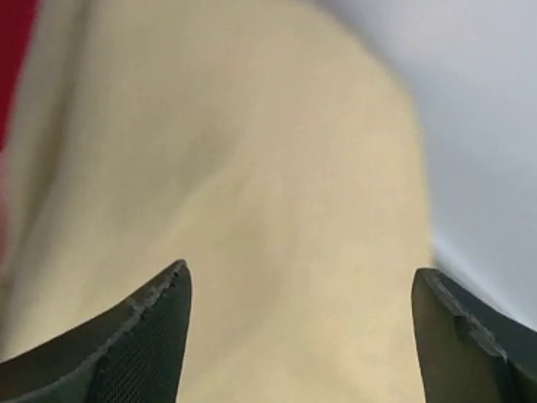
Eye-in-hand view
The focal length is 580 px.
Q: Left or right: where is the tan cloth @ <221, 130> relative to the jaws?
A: left
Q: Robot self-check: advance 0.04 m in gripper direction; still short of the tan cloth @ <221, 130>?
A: yes
